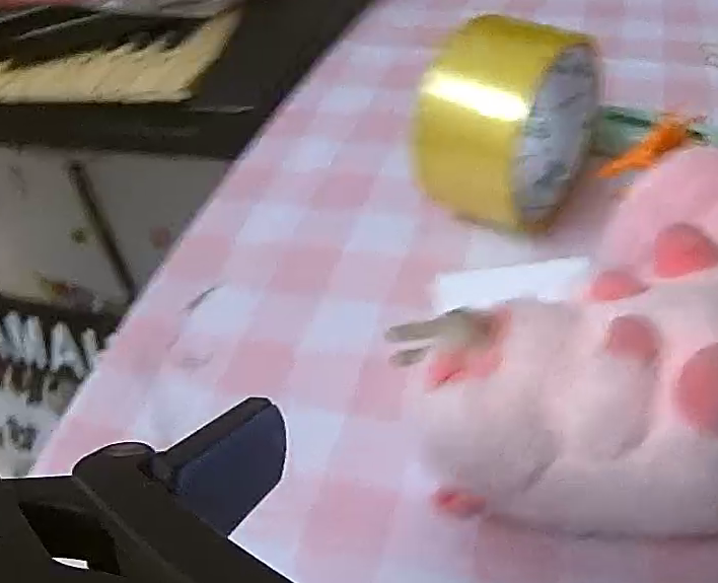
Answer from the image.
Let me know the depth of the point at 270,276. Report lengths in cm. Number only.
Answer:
32.2
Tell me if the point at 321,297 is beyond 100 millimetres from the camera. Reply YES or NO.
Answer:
YES
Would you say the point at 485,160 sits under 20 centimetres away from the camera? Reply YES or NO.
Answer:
NO
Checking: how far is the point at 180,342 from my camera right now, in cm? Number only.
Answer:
30.4
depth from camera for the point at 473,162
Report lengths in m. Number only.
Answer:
0.276
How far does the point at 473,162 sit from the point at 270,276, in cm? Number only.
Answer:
10.1
